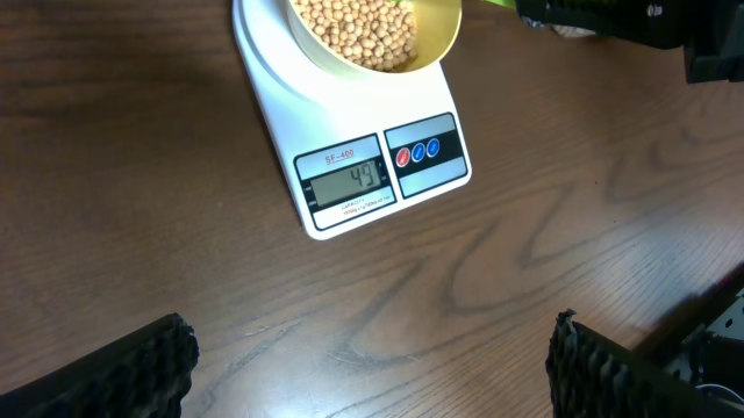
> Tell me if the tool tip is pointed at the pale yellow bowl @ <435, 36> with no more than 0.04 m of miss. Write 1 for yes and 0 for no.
0
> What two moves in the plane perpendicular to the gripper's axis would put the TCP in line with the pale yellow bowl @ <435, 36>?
right 0.042 m, up 0.065 m
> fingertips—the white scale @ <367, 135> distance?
0.211 m
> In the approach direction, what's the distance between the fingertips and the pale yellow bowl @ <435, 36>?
0.216 m
